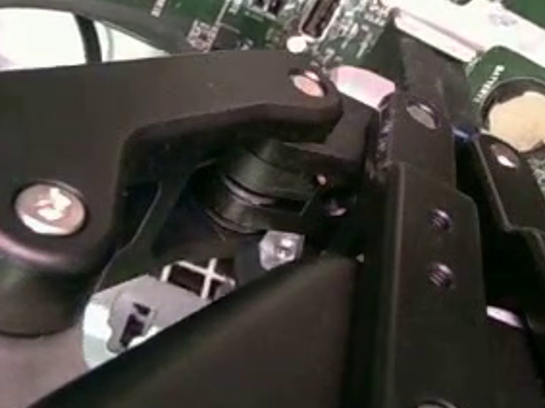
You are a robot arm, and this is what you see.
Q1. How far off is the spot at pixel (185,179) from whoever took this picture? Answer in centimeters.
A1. 10.4 cm from the camera.

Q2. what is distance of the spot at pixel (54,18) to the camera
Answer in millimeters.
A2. It's roughly 225 mm from the lens.

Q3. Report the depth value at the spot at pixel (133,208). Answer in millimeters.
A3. Looks like 100 mm.

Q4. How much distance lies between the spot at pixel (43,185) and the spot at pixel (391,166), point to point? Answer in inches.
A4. I'd say 1.8 in.

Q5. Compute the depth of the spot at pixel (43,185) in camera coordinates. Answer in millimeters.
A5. Somewhere near 75 mm.

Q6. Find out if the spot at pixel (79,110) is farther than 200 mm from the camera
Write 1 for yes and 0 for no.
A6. 0

